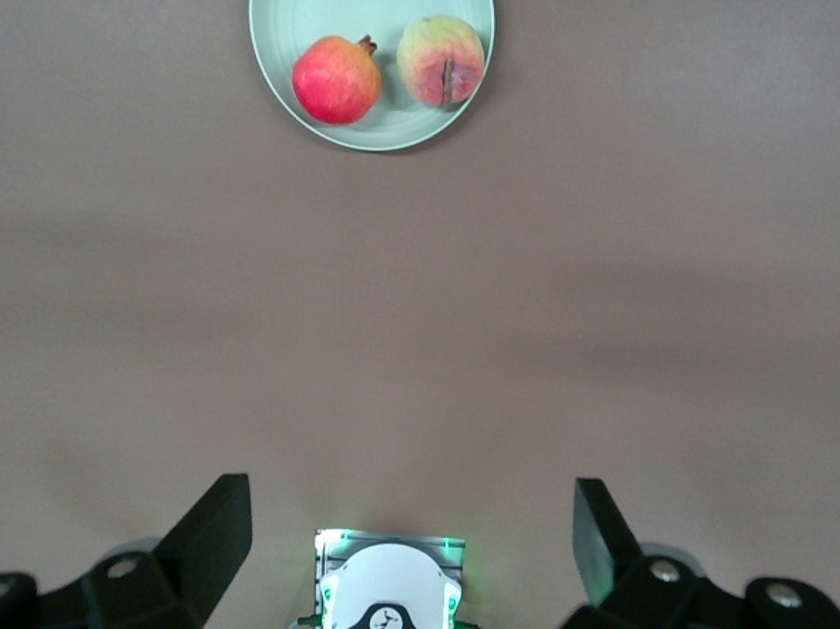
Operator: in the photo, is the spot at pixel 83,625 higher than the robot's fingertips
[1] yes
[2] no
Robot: 2
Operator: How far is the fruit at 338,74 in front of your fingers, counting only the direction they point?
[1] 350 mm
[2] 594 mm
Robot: 1
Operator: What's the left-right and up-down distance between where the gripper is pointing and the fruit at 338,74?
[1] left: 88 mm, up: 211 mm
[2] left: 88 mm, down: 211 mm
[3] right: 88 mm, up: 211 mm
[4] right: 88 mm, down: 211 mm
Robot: 1
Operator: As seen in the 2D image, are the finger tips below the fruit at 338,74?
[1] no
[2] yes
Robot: 2
